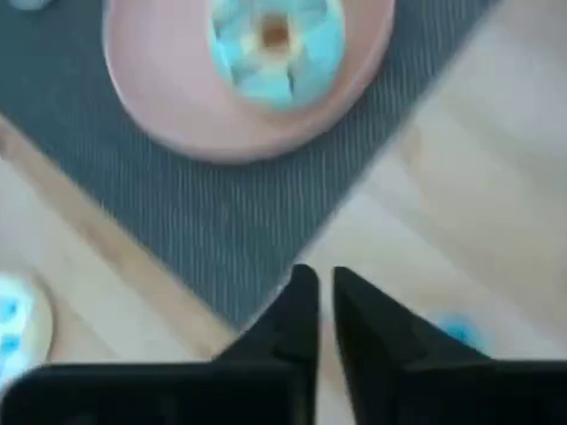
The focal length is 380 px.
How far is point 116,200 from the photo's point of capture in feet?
0.930

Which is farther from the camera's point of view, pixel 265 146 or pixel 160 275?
pixel 160 275

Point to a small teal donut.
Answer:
(460, 334)

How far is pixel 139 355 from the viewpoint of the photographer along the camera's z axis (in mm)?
265

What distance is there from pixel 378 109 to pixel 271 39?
8.0 centimetres

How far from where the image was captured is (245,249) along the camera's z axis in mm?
256

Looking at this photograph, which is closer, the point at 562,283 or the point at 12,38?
the point at 562,283

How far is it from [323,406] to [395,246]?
10.8cm

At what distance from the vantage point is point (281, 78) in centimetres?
22.5

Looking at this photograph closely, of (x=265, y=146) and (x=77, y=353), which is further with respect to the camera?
(x=77, y=353)

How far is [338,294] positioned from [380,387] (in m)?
0.029

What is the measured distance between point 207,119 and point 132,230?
0.316ft

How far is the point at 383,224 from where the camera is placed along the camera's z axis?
238 millimetres

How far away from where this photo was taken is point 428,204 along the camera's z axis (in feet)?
0.764

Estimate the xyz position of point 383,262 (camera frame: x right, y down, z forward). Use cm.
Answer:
(6.1, 3.1, 23.5)

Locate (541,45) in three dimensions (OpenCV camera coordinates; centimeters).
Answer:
(15.6, -10.1, 22.8)

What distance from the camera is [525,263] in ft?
0.711

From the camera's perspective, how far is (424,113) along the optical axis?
0.239 m
